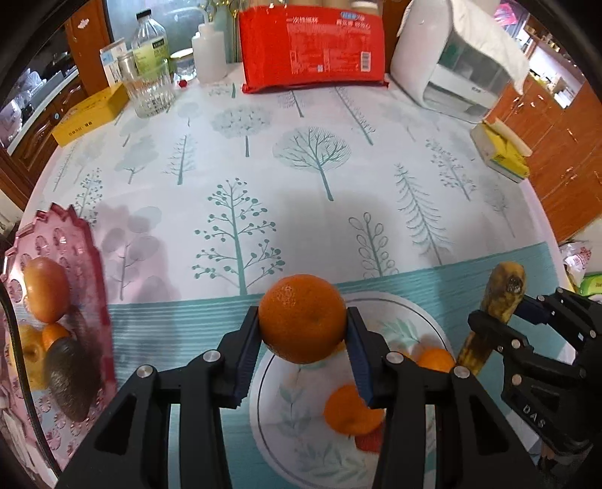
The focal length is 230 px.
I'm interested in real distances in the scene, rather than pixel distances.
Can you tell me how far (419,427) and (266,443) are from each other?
0.159 m

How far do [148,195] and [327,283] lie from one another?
0.231 m

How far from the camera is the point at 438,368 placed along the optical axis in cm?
14.7

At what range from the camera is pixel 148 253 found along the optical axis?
0.193m

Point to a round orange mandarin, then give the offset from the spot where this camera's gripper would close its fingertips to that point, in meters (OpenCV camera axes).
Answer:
(303, 324), offset (0.002, -0.006, -0.035)

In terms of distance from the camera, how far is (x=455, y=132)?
34.4 centimetres

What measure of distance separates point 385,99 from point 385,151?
174mm

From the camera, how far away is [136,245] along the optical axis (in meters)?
0.195

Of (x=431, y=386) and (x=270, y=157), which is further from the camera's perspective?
(x=270, y=157)

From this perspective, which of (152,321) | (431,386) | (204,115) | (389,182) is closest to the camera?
(431,386)

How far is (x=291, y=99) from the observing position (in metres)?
0.309

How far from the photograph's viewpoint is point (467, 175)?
292 millimetres

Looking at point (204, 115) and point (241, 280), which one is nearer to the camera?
point (241, 280)

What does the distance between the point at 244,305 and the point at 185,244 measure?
3.25 inches

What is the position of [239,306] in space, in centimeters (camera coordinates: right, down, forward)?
(-5.0, 4.3, 18.6)

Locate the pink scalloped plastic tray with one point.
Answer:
[90, 271]

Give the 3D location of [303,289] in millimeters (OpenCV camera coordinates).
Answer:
(2, 15, 102)

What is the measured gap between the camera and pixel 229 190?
0.750 ft

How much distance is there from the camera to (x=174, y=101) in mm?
296
